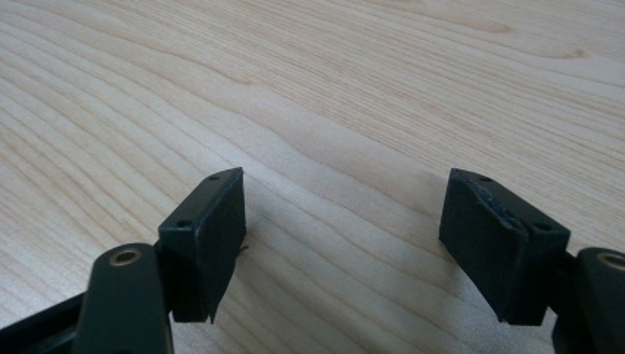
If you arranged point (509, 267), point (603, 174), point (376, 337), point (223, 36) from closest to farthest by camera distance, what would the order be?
point (509, 267), point (376, 337), point (603, 174), point (223, 36)

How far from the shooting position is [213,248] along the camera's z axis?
7.1 centimetres

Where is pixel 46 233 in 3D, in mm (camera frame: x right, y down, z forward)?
(-90, 19, 107)

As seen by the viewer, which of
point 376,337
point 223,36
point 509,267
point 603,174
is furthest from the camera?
point 223,36

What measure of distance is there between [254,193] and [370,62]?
0.266ft

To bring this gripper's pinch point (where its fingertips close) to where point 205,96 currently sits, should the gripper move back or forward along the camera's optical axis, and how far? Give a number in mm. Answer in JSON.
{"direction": "forward", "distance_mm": 24}

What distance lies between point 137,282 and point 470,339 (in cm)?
8.8

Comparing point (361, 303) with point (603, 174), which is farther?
point (603, 174)

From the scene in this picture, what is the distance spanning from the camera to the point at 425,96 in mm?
135

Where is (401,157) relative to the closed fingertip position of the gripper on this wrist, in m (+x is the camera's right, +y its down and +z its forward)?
(0.025, -0.014, 0.008)

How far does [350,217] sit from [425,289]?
32 mm

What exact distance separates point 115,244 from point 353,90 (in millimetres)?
106

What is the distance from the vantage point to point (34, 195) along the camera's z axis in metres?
0.114

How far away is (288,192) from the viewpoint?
11.4 centimetres

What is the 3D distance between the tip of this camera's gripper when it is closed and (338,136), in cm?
2.6

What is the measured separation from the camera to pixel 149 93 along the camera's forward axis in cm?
13.7

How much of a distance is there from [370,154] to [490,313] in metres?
0.064

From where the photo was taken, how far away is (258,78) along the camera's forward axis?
0.141 metres

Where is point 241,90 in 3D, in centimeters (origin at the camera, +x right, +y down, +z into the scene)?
(-3.1, -3.7, 13.8)

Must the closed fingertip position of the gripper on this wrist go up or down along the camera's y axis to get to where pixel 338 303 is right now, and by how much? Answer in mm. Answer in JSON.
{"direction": "down", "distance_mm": 31}

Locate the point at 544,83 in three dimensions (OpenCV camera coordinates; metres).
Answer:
(0.101, -0.041, 0.139)

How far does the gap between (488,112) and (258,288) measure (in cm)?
11.2

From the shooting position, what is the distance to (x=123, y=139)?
12.6 centimetres

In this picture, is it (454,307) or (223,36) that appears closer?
(454,307)

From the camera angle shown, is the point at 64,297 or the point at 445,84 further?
the point at 445,84

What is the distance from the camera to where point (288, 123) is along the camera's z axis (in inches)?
5.08

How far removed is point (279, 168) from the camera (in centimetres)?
11.9
